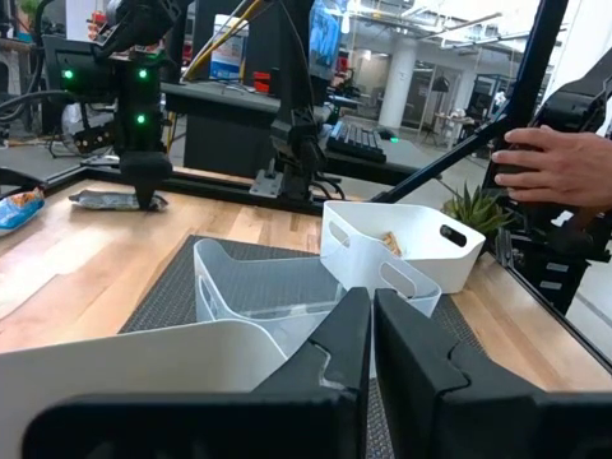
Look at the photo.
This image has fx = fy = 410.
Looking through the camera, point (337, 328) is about 79 mm away.
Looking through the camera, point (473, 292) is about 550 mm away.
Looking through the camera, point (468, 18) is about 3553 mm away.
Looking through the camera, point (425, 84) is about 3623 mm away.
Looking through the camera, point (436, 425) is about 58 mm away.
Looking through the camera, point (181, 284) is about 477 mm away.
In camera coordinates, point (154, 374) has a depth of 249 mm.
